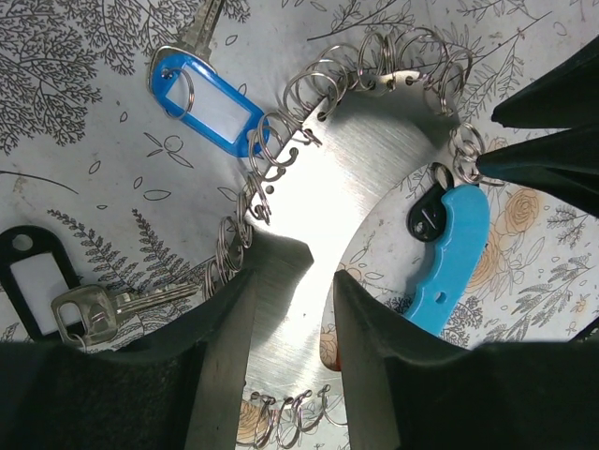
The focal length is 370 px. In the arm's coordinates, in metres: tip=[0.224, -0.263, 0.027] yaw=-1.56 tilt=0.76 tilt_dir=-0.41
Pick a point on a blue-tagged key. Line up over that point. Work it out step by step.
Blue-tagged key: pixel (194, 96)
Going straight down, the gripper lands at: (279, 264)
Gap right in the image ≈ -0.033 m
Gap up in the image ≈ 0.070 m
Image right, in the arm's axes = (cos(yaw), sin(yaw)) = (cos(-1.56), sin(-1.56)) = (0.011, -1.000)
Image up, in the arm's axes = (-sin(yaw), cos(yaw)) = (1.000, 0.011)
Move = gap right × image right + gap up × image up = -0.033 × (0.011, -1.000) + 0.070 × (1.000, 0.011) = (0.070, 0.034) m
Target = tip + move = (0.224, -0.263) + (0.070, 0.034) = (0.294, -0.229) m
Length of the move = √(0.070² + 0.034²) = 0.078 m
Lined up before the move (within 0.02 m)? 0.078 ≥ 0.02, so no
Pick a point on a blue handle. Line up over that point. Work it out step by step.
Blue handle: pixel (460, 247)
Going straight down, the gripper lands at: (279, 264)
Gap right in the image ≈ 0.094 m
Gap up in the image ≈ 0.002 m
Image right, in the arm's axes = (cos(yaw), sin(yaw)) = (cos(-1.56), sin(-1.56)) = (0.011, -1.000)
Image up, in the arm's axes = (-sin(yaw), cos(yaw)) = (1.000, 0.011)
Move = gap right × image right + gap up × image up = 0.094 × (0.011, -1.000) + 0.002 × (1.000, 0.011) = (0.003, -0.094) m
Target = tip + move = (0.224, -0.263) + (0.003, -0.094) = (0.227, -0.357) m
Length of the move = √(0.003² + (-0.094)²) = 0.094 m
Lined up before the move (within 0.02 m)? 0.094 ≥ 0.02, so no
